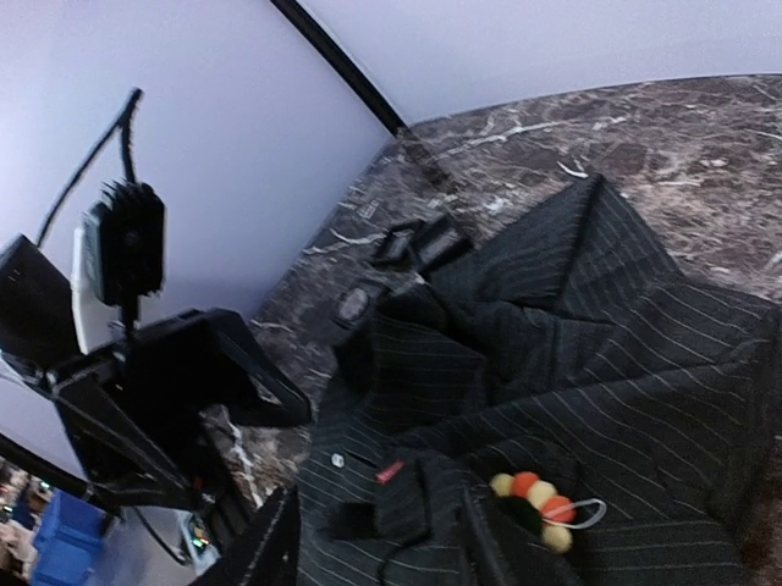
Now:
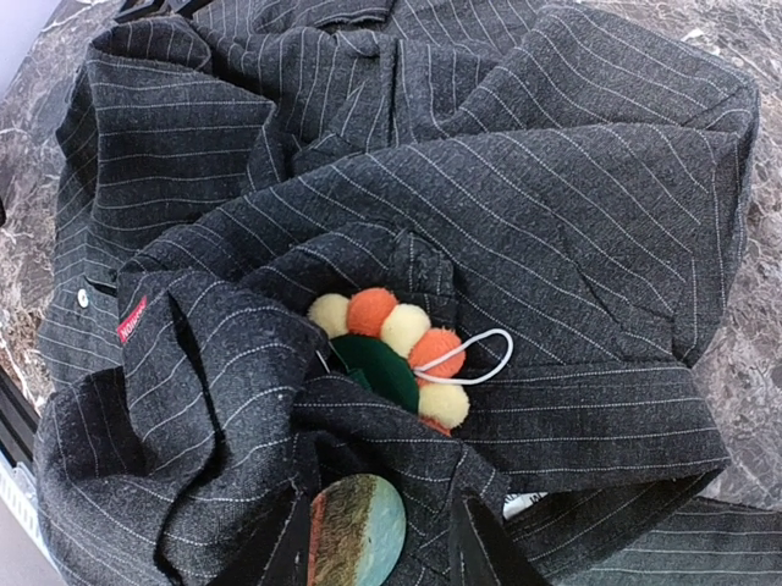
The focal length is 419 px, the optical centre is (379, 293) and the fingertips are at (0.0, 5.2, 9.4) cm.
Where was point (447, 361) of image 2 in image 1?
[562, 514]
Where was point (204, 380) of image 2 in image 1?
[428, 501]
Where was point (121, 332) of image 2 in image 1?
[380, 477]
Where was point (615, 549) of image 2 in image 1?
out of view
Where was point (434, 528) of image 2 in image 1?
out of view
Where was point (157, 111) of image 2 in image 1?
[414, 357]
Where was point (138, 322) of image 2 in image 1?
[393, 472]
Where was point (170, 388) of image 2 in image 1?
[406, 506]
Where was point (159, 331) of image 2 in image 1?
[407, 477]
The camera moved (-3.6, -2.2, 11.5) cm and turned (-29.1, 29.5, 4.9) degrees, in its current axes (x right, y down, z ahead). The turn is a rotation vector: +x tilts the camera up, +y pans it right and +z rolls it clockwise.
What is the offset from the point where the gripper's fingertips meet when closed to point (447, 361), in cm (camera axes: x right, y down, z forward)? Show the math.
In image 1: (562, 514)
Lens distortion: too large to triangulate
Estimated depth ~ 13.1 cm
Right of the camera = (x - centre x) * depth / focal length = (447 - 379) * 13.1 / 419 = 2.1 cm
Down from the camera = (y - centre y) * depth / focal length = (361 - 293) * 13.1 / 419 = 2.1 cm
Offset = (right, down, depth) - fingertips = (2.1, 2.1, 13.1) - (0.0, 5.2, 9.4) = (2.1, -3.1, 3.7) cm
If I closed now, would that point be between the fingertips? no
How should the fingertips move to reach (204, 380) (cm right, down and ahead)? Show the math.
In image 1: (428, 501)
Lens distortion: too large to triangulate
Estimated depth ~ 10.5 cm
Right of the camera ~ -4.7 cm
Down from the camera ~ 2.3 cm
Offset = (right, down, depth) - fingertips = (-4.7, 2.3, 10.5) - (0.0, 5.2, 9.4) = (-4.7, -2.9, 1.1) cm
If I closed now, would that point be between the fingertips? no
